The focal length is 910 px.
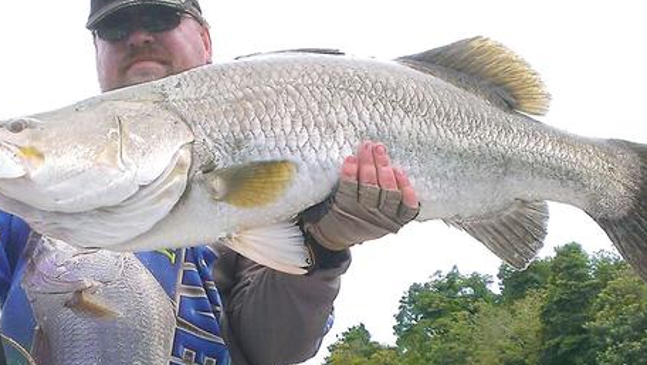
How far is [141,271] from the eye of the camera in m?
3.65

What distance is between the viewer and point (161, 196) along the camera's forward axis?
276 cm

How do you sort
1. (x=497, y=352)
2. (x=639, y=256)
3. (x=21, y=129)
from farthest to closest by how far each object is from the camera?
(x=497, y=352) → (x=639, y=256) → (x=21, y=129)

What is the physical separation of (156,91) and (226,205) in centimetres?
47

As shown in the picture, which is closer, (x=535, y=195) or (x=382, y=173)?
(x=382, y=173)

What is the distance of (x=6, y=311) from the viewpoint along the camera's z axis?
3547 millimetres

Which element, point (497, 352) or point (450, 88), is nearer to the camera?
point (450, 88)

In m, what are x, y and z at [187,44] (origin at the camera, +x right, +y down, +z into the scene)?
(-0.60, -0.61, 4.07)

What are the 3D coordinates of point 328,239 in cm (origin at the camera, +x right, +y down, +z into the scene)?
(2, 20, 323)

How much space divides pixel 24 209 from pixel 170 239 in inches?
17.7

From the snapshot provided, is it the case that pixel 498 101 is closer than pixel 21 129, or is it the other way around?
pixel 21 129

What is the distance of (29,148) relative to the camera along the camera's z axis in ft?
8.59

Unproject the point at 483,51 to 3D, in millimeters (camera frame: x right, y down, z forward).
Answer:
(639, -523, 3714)

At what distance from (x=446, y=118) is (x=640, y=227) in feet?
3.26

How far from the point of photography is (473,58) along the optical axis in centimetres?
370

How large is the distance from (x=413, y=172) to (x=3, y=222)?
1.65m

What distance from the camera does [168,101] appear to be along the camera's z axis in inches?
117

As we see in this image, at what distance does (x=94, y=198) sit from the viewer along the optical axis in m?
2.67

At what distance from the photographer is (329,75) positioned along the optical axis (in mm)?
3213

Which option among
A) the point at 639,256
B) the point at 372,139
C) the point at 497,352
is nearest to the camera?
the point at 372,139

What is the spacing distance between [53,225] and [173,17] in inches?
61.9

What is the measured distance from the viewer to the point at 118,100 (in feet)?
9.67

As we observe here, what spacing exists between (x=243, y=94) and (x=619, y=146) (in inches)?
65.0
